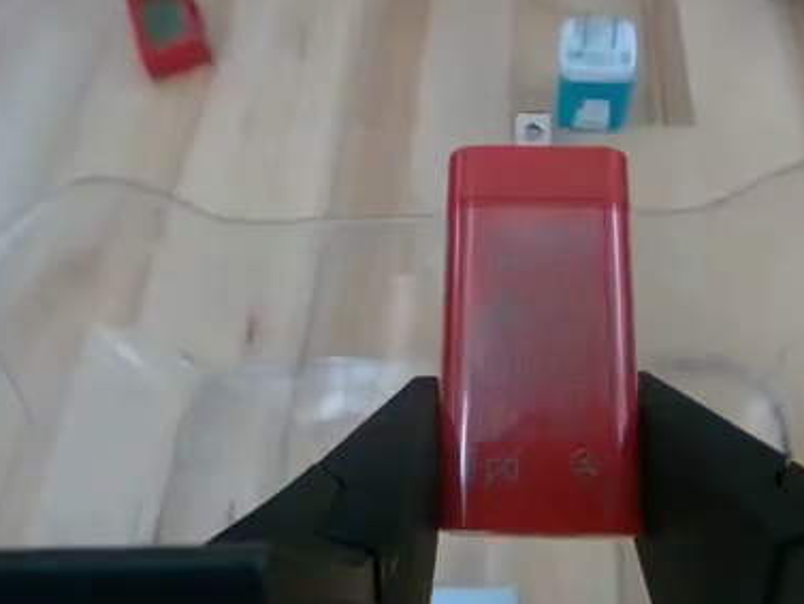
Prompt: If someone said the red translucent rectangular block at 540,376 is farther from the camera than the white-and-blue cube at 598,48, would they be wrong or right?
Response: wrong

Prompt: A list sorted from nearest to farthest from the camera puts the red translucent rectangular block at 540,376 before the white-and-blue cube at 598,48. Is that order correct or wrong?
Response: correct

